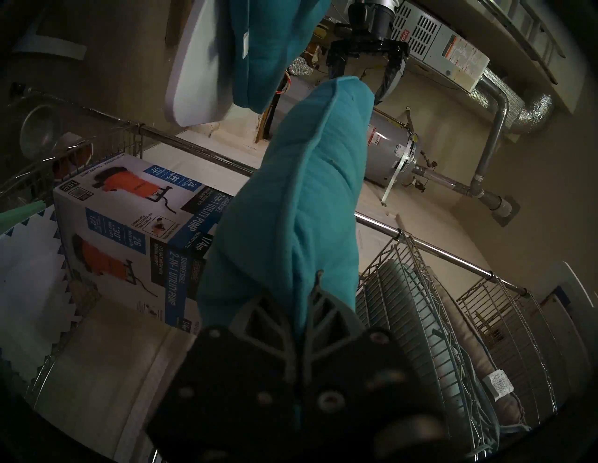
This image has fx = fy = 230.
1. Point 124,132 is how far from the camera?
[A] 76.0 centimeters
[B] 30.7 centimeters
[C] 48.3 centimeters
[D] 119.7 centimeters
[C] 48.3 centimeters
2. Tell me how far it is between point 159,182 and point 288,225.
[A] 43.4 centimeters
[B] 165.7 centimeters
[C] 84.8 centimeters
[A] 43.4 centimeters
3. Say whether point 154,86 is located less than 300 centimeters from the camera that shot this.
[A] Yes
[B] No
[A] Yes
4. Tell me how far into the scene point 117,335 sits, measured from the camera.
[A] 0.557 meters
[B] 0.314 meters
[A] 0.557 meters
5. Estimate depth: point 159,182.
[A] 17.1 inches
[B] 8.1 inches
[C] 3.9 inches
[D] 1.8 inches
[A] 17.1 inches
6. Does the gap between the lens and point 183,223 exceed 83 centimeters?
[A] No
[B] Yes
[A] No
